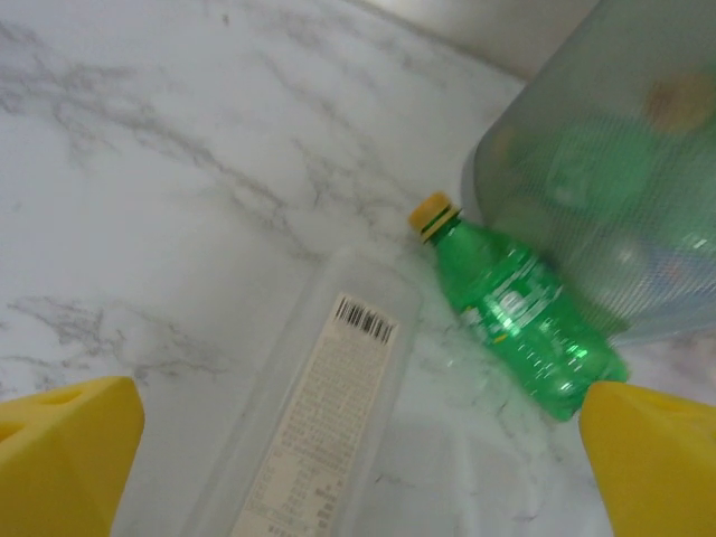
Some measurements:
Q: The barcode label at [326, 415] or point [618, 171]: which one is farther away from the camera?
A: Point [618, 171].
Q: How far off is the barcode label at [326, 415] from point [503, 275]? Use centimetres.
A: ~13.6 cm.
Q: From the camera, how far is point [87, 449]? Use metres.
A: ~0.078 m.
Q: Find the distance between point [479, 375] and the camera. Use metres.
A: ~0.284 m.
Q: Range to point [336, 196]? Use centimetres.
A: ~29.6 cm.
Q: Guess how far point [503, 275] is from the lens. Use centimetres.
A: ~25.2 cm.
